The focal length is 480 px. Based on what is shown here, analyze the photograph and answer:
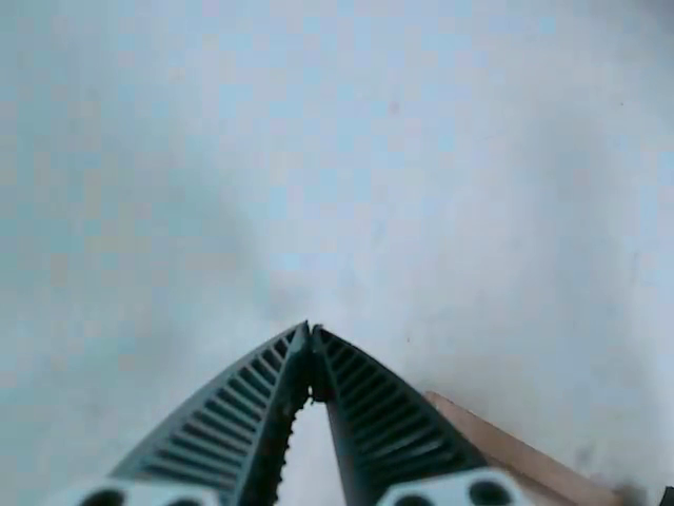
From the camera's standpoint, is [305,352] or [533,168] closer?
[305,352]

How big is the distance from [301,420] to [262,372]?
0.051 m

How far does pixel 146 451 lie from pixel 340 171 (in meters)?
0.104

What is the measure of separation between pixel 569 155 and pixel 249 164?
12.4cm

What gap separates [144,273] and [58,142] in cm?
4.5

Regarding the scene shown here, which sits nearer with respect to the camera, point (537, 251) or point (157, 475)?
point (157, 475)

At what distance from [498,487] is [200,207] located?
11.1cm

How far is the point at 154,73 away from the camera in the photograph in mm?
148

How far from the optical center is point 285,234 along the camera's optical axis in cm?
15.5

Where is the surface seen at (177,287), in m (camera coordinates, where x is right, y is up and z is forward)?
(-0.045, -0.012, 0.146)

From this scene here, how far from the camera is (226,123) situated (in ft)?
0.502

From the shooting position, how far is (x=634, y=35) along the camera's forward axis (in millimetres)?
196

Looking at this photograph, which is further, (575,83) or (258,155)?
(575,83)

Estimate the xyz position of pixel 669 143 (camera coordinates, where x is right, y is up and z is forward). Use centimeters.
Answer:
(14.2, 4.3, 19.8)

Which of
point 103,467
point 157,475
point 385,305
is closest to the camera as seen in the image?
point 157,475

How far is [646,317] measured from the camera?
0.191 metres

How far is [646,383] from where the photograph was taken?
0.621 feet

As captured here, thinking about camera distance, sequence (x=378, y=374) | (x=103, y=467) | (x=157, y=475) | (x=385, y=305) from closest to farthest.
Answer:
(x=157, y=475) → (x=378, y=374) → (x=103, y=467) → (x=385, y=305)

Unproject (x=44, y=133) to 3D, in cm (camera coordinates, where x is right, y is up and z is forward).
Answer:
(-8.2, 3.3, 14.0)

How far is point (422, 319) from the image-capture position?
0.544 feet

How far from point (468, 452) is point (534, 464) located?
0.346 feet

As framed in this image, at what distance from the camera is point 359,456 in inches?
3.44

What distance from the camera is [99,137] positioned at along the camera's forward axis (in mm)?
143
